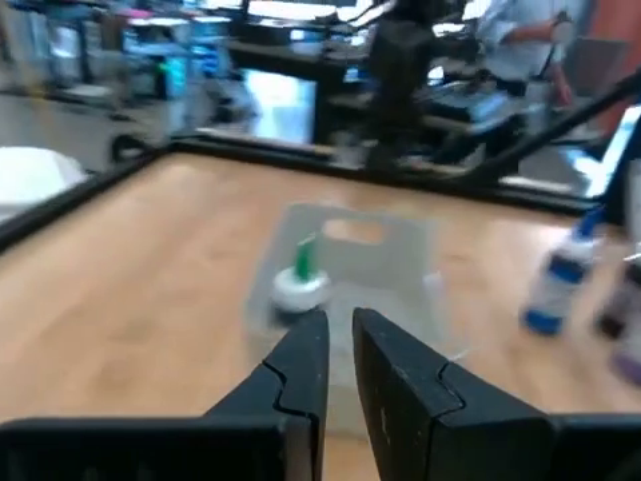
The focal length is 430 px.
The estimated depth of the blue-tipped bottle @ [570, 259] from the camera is 14 inches.
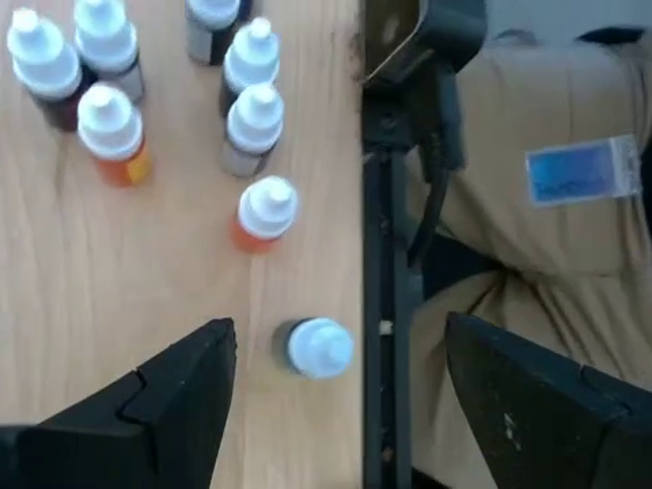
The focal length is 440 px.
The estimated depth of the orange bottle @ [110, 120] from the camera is 5 inches.
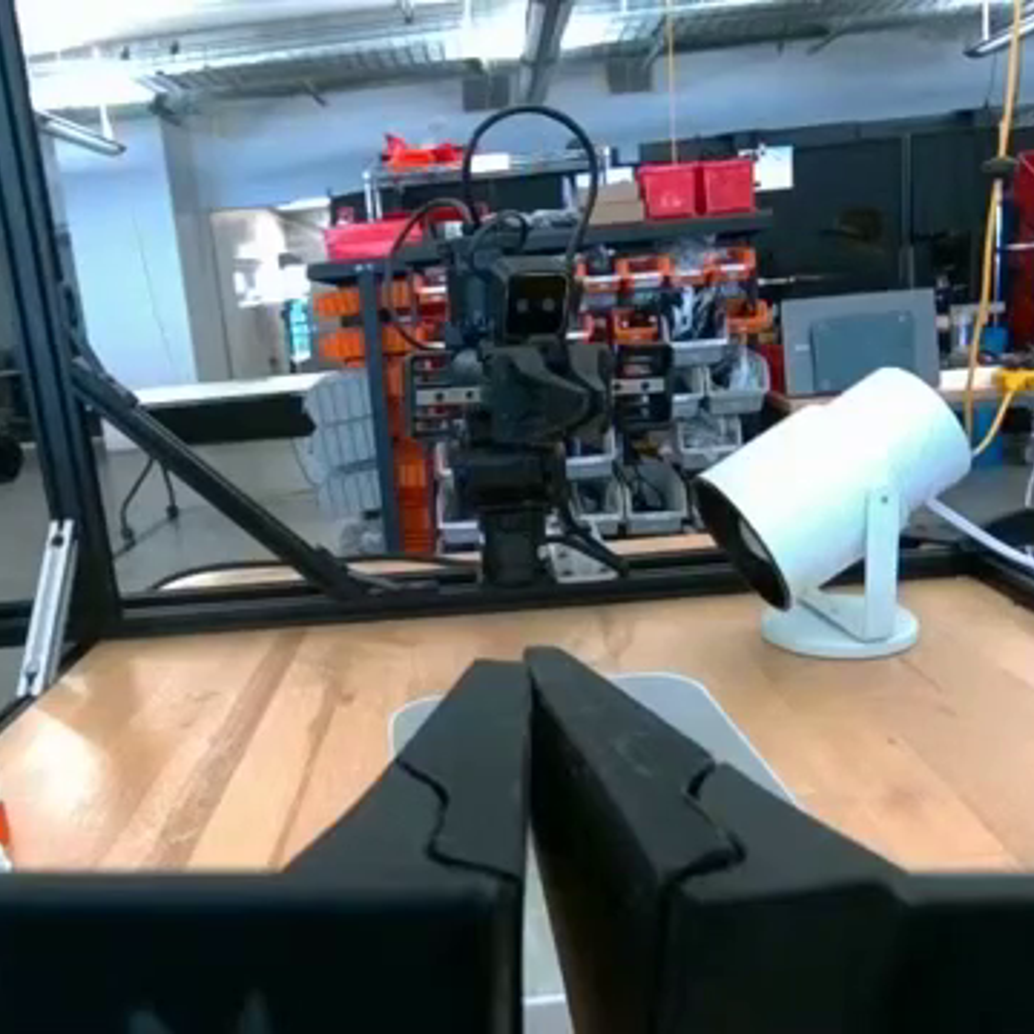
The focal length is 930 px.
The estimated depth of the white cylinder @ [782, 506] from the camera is 23 inches.
